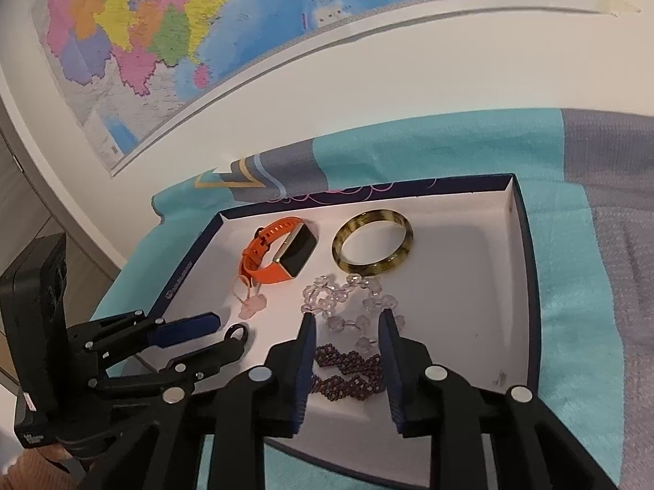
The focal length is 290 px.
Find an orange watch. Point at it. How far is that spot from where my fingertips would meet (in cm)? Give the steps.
Where the fingertips would meet: pixel (347, 328), depth ≈ 12.9 cm
Orange watch: pixel (295, 250), depth ≈ 22.0 cm
Forward = object depth − fingertip depth = 22.0 − 12.9 = 9.1 cm
Right of the fingertips ≈ -3.9 cm
Down from the fingertips ≈ -3.6 cm
Straight-line distance = √(forward² + right² + down²) = √(9.1² + (-3.9)² + (-3.6)²) = 10.5 cm
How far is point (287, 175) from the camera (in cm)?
33.4
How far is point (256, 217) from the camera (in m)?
0.29
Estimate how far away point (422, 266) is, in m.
0.18
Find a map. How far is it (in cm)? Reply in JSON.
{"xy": [163, 42], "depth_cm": 24.0}
